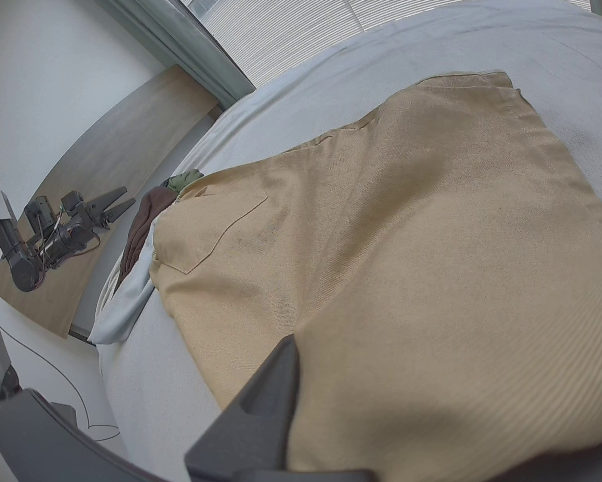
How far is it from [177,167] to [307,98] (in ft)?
2.61

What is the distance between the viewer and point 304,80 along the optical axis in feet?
1.53

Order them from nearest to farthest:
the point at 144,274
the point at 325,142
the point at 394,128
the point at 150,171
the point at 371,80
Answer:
the point at 394,128 < the point at 325,142 < the point at 371,80 < the point at 144,274 < the point at 150,171

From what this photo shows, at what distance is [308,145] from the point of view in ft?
0.78

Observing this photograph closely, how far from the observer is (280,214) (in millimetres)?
189

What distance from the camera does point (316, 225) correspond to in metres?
0.16

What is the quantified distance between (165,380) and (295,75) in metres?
0.90

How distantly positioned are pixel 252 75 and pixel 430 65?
48.83 inches

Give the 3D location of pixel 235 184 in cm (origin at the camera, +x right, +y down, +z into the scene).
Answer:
(-9.0, -7.5, 26.5)

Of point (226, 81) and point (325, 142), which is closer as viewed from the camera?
point (325, 142)

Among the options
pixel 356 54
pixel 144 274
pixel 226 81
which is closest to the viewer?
pixel 144 274

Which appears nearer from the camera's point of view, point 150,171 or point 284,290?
point 284,290

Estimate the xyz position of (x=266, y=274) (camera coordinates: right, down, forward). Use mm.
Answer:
(-27, 26, 156)

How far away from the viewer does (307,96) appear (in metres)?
0.36

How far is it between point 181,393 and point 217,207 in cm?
19.9

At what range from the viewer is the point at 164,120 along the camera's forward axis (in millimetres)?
878

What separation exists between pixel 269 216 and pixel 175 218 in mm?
131

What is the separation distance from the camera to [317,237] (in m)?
0.15

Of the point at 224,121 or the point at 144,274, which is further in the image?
the point at 224,121

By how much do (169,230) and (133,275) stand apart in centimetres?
24.5

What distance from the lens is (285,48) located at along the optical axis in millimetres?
850

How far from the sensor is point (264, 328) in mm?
136

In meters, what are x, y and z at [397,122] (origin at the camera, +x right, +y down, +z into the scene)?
(0.074, -0.091, 0.133)
